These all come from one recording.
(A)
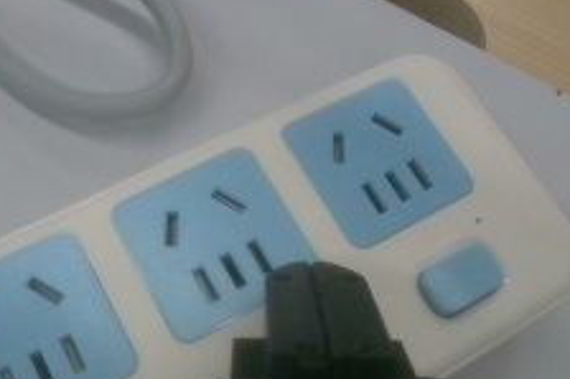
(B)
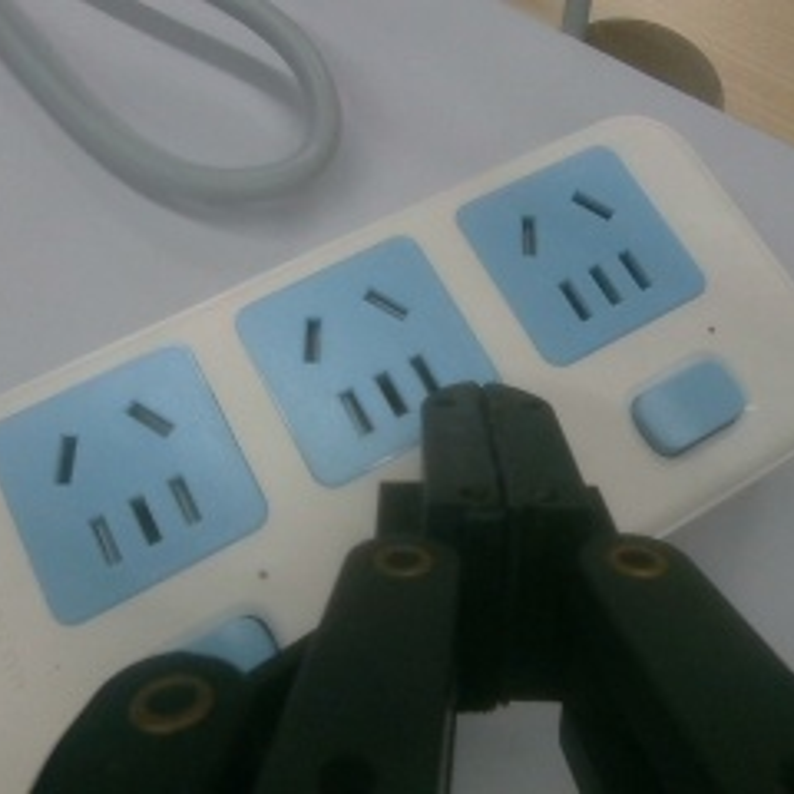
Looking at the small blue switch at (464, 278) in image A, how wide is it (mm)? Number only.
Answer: 12
